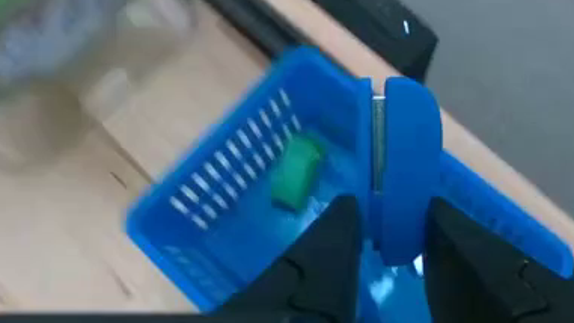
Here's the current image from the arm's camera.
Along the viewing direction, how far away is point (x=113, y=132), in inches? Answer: 11.4 inches
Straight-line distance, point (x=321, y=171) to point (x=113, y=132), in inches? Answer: 4.8 inches
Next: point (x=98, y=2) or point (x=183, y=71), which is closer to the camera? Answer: point (x=98, y=2)
